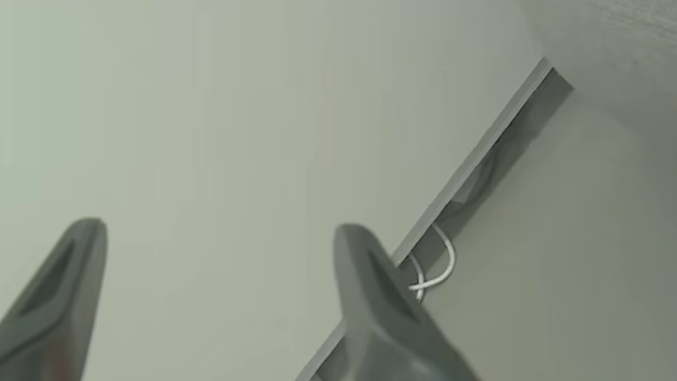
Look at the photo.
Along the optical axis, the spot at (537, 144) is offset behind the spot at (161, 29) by 19.9cm.
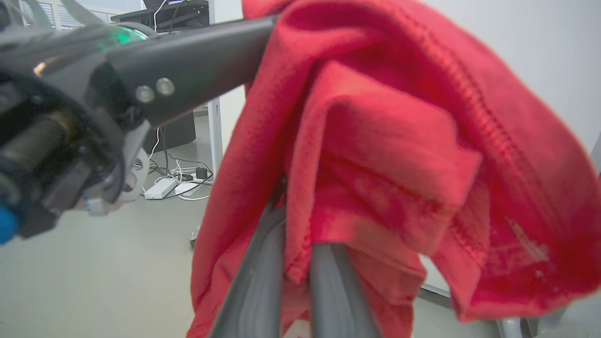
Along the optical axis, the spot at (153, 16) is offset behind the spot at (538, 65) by 51.5cm.
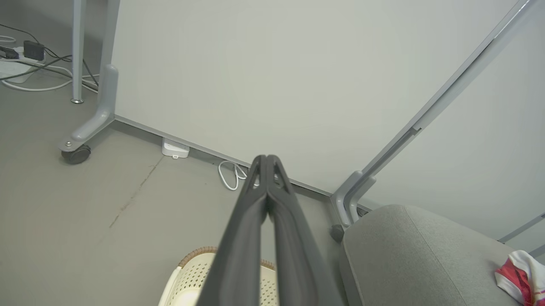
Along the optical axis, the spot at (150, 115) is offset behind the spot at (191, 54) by 10.4cm.
